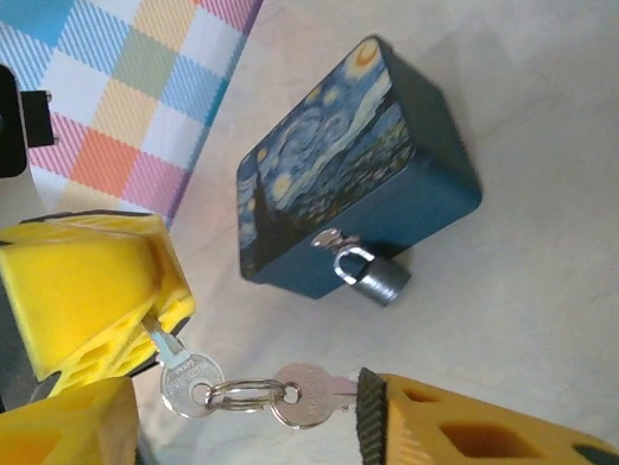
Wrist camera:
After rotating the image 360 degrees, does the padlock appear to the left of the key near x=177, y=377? no
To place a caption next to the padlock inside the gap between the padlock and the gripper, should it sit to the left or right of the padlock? left
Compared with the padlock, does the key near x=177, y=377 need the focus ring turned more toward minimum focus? yes
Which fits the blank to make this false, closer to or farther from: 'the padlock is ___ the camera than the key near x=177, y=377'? closer to
